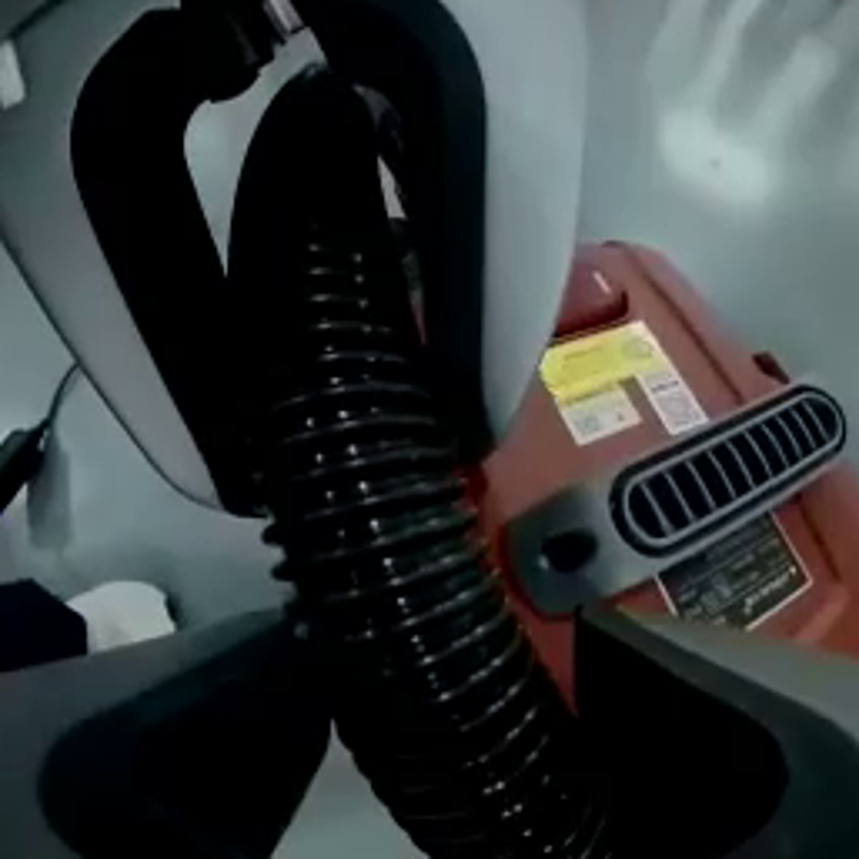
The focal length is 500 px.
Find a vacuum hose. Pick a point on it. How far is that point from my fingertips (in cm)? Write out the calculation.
Where the fingertips would meet: at (420, 596), depth ~ 10.7 cm
Vacuum hose: at (446, 710), depth ~ 5.2 cm
Ahead = object depth - fingertip depth = 5.2 - 10.7 = -5.5 cm
Right of the fingertips ~ 0.6 cm
Down from the fingertips ~ -1.2 cm
Total distance = sqrt(ahead**2 + right**2 + down**2) = sqrt((-5.5)**2 + 0.6**2 + (-1.2)**2) = 5.7 cm
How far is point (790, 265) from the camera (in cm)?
85.4
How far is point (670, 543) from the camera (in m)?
0.126
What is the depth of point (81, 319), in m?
0.094
